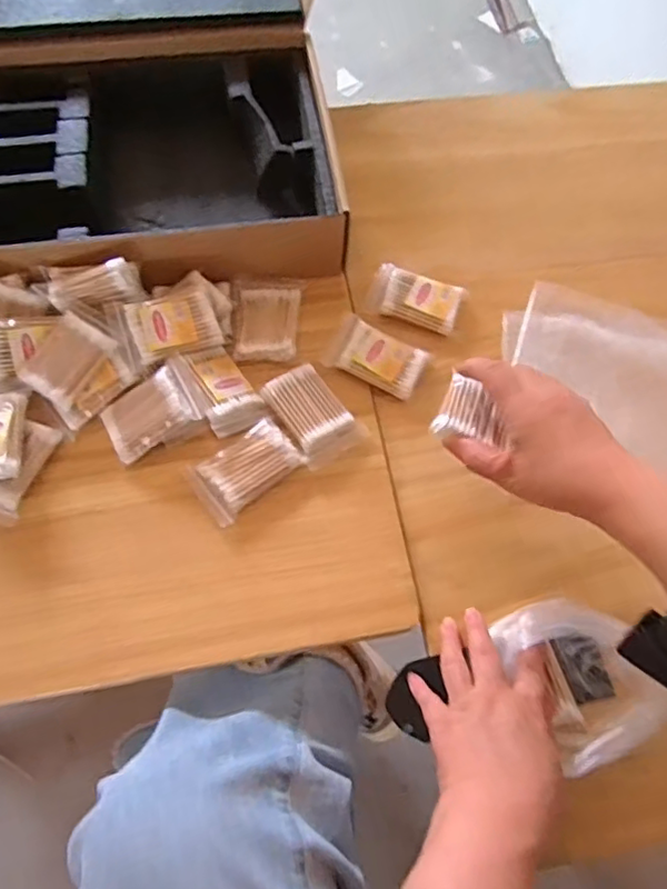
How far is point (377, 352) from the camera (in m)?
0.58
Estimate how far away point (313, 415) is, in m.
0.55
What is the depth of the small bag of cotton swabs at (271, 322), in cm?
59.4
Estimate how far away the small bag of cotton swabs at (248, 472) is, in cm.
52.8
